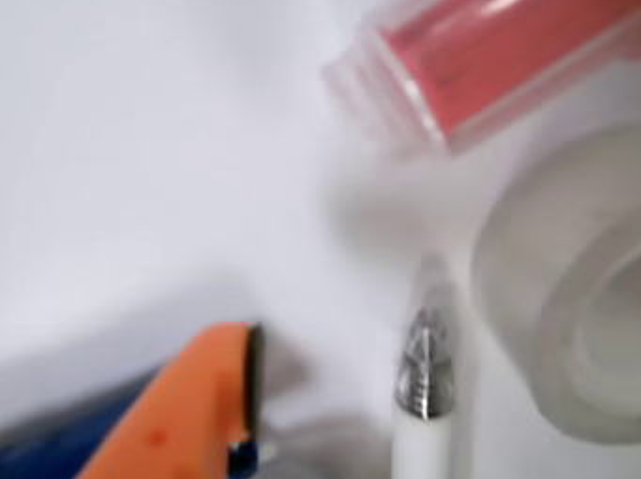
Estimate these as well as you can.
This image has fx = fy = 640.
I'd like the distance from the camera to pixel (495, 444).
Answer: ~12.2 centimeters.
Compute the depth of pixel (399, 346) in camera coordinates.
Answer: ~10.4 centimeters.
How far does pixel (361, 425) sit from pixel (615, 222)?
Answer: ~5.5 centimeters.
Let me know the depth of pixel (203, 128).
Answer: ~7.9 centimeters.
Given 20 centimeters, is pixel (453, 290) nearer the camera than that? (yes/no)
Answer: Yes.
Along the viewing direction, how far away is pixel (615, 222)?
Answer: ~7.8 centimeters.
